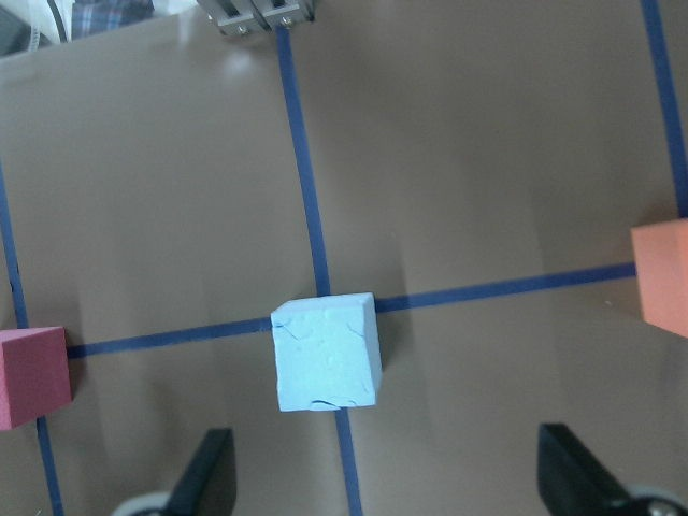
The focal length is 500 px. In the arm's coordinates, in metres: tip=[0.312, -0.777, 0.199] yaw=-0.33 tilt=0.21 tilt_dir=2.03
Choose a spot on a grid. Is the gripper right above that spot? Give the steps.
Grid: pixel (521, 285)
Where the gripper would land: (405, 349)
Offset right in the picture ≈ 0.079 m
Offset up in the picture ≈ 0.043 m
Picture right, in the arm's axes = (cos(yaw), sin(yaw)) = (cos(-0.33), sin(-0.33)) = (0.946, -0.324)
Picture up, in the arm's axes = (-sin(yaw), cos(yaw)) = (0.324, 0.946)
Move = offset right × picture right + offset up × picture up = 0.079 × (0.946, -0.324) + 0.043 × (0.324, 0.946) = (0.089, 0.015) m
New position = tip + move = (0.312, -0.777) + (0.089, 0.015) = (0.401, -0.762) m
Distance to move = √(0.089² + 0.015²) = 0.090 m
Lined up (within 0.02 m)? 0.090 ≥ 0.02, so no
